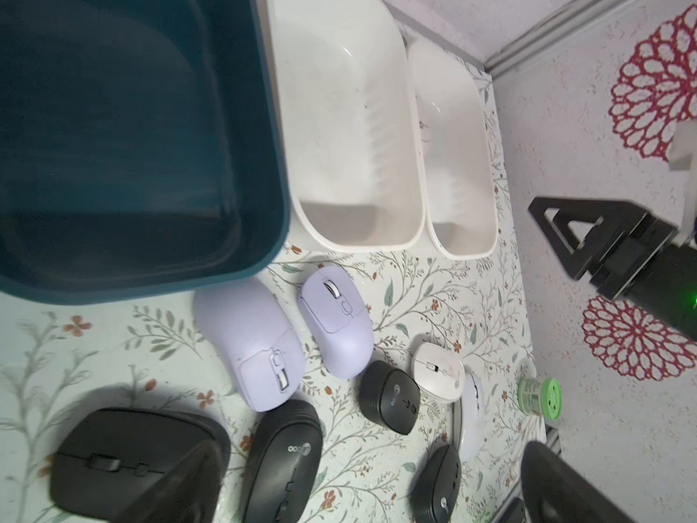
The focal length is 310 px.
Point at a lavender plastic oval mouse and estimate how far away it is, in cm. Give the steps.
Pixel: (337, 318)
Edge pixels: (315, 270), (362, 371)
Apparent size = √((362 − 315)² + (371 − 270)²) = 111 px
Real size ≈ 10.6 cm
Depth = focal length × real size / apparent size = 310 × 10.6 / 111 = 29.6 cm
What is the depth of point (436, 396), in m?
0.401
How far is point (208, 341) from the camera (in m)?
0.247
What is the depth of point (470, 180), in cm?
47.8
